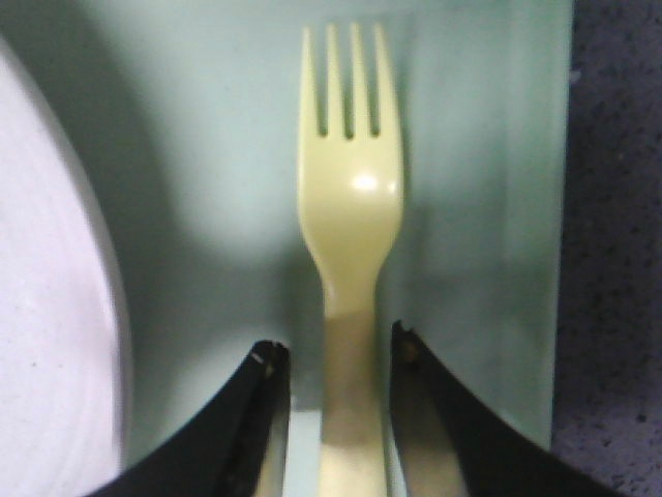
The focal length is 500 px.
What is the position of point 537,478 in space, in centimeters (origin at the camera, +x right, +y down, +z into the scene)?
(2.5, 3.0, 6.3)

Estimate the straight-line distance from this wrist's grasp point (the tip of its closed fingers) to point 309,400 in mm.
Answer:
18

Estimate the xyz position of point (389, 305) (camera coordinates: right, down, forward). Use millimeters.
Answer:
(13, 17, 124)

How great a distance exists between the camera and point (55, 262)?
11.7 cm

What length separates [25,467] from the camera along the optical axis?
13.7 centimetres

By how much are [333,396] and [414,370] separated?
0.034 metres

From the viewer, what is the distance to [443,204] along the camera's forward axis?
11.8cm

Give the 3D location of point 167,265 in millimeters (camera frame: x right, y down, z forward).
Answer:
(-42, 7, 127)

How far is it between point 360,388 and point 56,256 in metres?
0.077

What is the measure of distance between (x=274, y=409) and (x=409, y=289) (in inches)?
1.76

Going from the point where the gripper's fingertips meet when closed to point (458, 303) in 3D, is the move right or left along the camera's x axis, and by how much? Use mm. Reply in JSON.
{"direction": "right", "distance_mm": 29}

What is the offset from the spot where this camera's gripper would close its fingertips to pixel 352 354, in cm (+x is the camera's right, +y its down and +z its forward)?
(0.3, -0.4, 0.3)

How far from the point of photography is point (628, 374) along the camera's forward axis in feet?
0.406

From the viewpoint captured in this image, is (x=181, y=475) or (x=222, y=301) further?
(x=222, y=301)

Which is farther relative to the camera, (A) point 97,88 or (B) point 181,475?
(A) point 97,88

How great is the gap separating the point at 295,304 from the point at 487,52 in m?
0.073

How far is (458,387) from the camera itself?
88 mm

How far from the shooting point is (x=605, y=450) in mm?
128

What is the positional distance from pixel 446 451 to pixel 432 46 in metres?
0.083

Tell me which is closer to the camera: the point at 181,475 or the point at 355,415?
the point at 181,475

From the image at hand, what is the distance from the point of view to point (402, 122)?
11.6cm

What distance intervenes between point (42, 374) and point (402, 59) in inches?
4.69

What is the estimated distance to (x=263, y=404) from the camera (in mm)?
87

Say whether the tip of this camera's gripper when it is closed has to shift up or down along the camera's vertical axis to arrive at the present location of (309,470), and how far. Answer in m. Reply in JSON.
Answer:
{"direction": "down", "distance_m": 0.029}

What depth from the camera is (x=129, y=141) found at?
4.78 inches
